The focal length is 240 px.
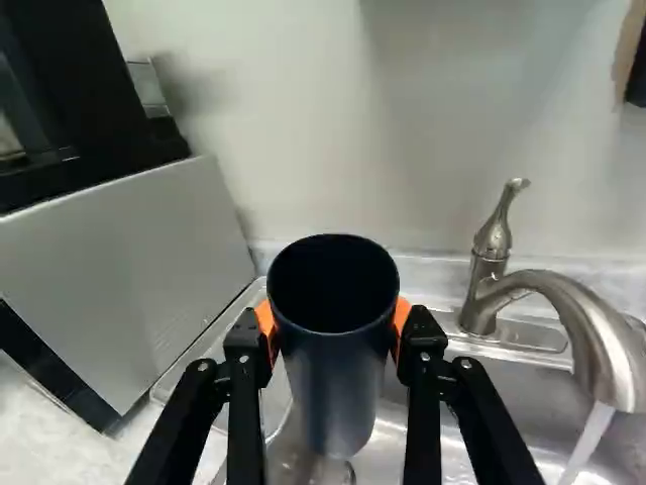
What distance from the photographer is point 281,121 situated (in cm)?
46.0

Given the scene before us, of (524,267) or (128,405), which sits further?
(524,267)

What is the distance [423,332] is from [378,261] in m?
0.045

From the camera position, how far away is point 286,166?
50.3cm

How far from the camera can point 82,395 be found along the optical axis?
29.0 cm

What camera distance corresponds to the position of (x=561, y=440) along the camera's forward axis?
1.284 ft

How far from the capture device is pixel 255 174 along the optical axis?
1.757 feet

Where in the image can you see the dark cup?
(335,375)

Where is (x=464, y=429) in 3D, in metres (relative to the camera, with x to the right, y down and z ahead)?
(0.060, 0.081, 0.108)

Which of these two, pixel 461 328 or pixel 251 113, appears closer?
pixel 461 328

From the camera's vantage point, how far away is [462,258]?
1.520ft

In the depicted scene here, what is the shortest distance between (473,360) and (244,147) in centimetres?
54.2

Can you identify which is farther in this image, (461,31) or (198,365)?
(461,31)

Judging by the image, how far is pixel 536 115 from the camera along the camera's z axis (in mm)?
338

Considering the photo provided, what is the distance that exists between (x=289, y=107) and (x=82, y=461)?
2.058 feet

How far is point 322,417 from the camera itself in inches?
5.68

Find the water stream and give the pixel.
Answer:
(587, 445)

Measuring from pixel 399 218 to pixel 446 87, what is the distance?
8.72 inches

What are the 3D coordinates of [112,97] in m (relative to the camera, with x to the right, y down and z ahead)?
(-0.304, -0.213, 0.324)
